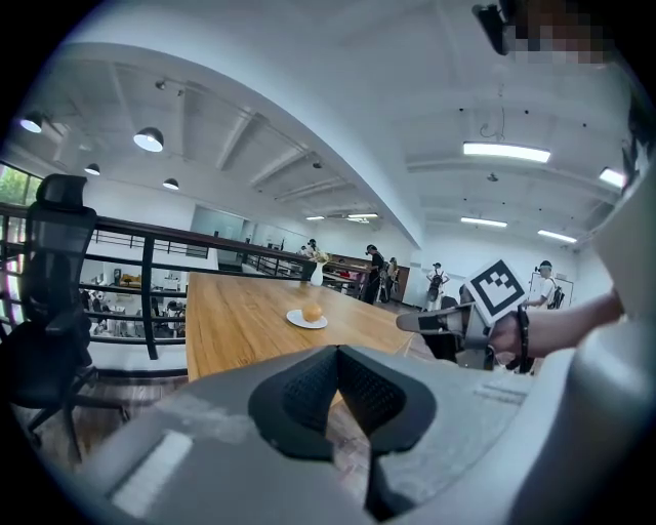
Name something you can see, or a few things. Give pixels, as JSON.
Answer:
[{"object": "people", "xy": [374, 272]}, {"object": "black chair", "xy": [52, 337]}]

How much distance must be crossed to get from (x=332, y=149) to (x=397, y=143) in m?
1.966

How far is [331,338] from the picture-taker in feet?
1.569

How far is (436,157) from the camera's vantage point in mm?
2434

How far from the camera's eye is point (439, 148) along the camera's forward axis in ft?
7.139

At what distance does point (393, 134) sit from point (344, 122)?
140.8 centimetres

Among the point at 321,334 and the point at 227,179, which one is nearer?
the point at 321,334

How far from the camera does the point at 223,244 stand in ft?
3.102

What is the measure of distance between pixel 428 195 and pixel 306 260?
4.204 m

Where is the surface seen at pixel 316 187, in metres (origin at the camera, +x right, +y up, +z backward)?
(-0.480, 2.518, -4.746)

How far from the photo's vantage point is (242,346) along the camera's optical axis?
31.8 cm

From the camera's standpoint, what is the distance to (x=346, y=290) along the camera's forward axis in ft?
10.034

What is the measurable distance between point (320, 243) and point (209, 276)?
5813mm

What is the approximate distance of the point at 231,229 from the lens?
5.594 meters

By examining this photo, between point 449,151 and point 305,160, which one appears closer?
point 449,151

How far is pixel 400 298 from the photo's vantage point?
5.190 metres

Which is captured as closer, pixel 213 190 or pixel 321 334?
pixel 321 334

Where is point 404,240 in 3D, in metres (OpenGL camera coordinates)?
(2.580, 0.827, -5.112)
